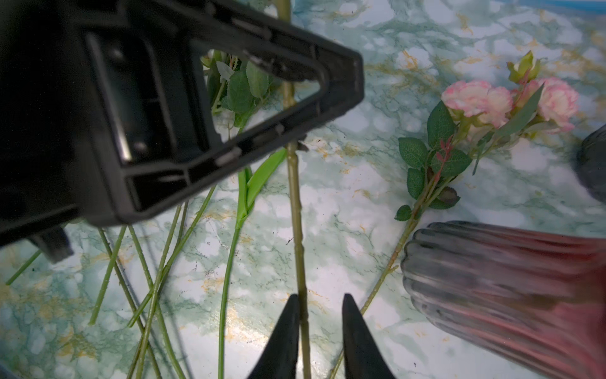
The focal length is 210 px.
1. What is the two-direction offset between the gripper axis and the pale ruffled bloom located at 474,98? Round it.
Right by 17 centimeters, then up by 6 centimeters
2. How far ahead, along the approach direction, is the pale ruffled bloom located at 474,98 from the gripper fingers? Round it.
19 centimeters
